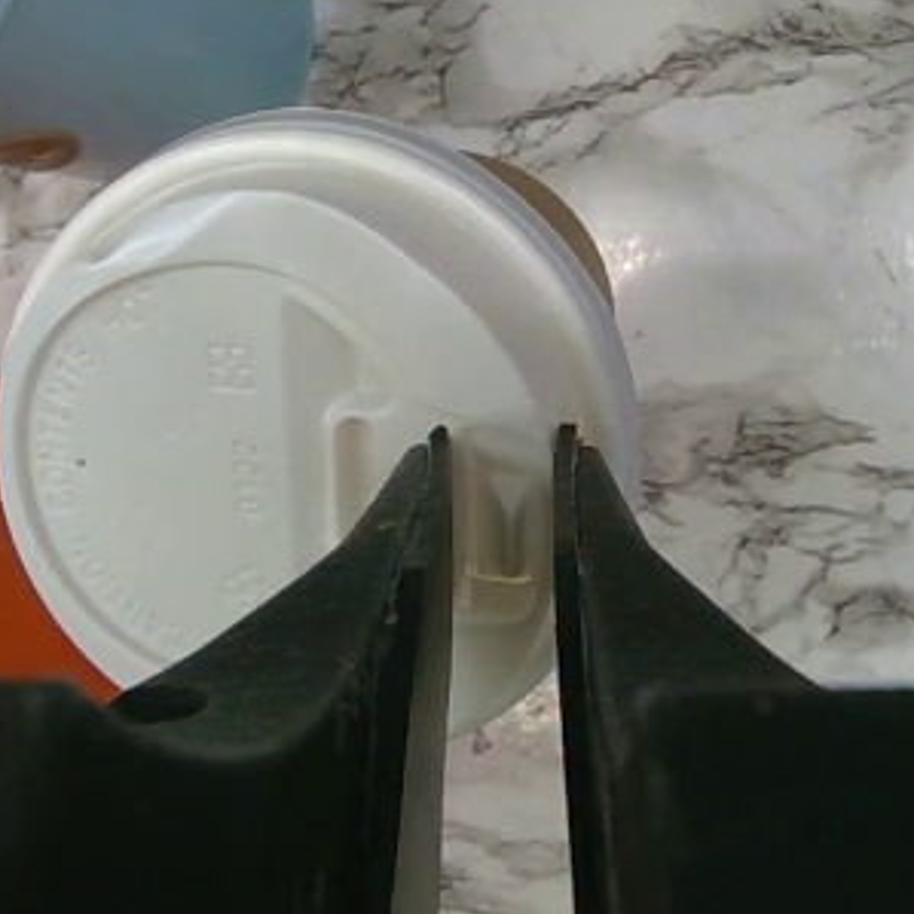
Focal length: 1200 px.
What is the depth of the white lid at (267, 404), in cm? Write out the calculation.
Real size ≈ 8.4 cm
Edge pixels: (4, 363), (639, 462)
Size in the image = sqrt((639 - 4)^2 + (462 - 363)^2) = 643 px
Depth = focal length * real size / size in the image = 1200 * 8.4 / 643 = 15.7 cm
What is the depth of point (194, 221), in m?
0.14
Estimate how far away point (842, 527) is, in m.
0.35
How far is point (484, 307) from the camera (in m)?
0.14
